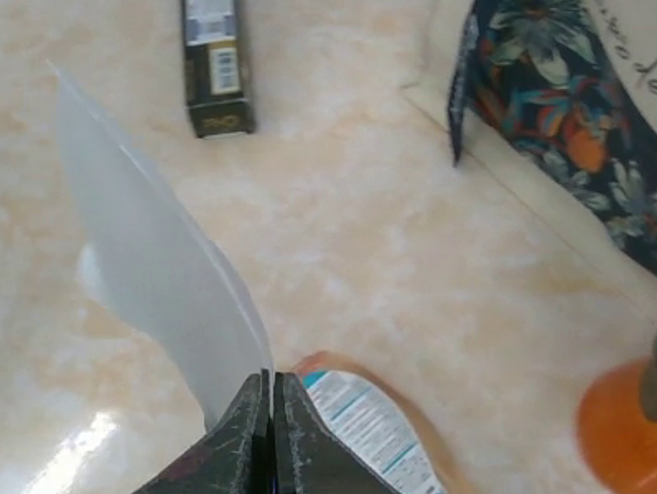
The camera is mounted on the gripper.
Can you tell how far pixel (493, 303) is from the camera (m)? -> 0.441 metres
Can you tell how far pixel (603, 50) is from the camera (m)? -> 0.355 metres
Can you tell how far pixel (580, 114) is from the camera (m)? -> 0.407 metres
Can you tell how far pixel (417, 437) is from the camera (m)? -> 0.350 metres
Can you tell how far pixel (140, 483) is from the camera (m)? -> 0.384 metres
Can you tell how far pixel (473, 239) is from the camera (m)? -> 0.465 metres
